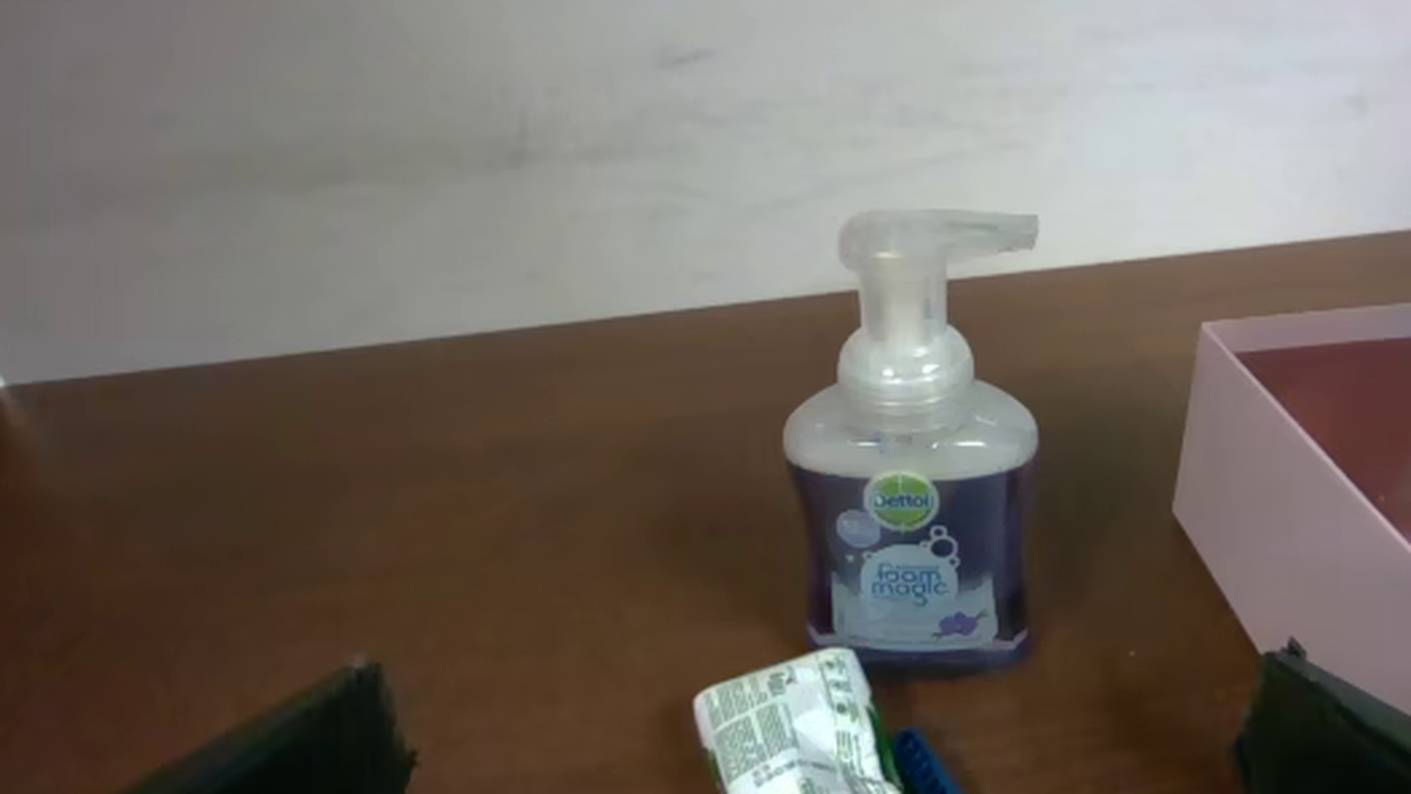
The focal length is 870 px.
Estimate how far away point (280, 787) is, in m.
0.07
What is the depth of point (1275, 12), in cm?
56.2
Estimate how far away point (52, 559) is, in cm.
42.6
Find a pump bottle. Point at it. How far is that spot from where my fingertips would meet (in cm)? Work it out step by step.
Where the fingertips would meet: pixel (820, 704), depth ≈ 9.5 cm
Pump bottle: pixel (913, 435), depth ≈ 26.5 cm
Ahead = object depth - fingertip depth = 26.5 - 9.5 = 17.0 cm
Right of the fingertips ≈ 2.6 cm
Down from the fingertips ≈ -2.2 cm
Total distance = √(ahead² + right² + down²) = √(17.0² + 2.6² + (-2.2)²) = 17.3 cm
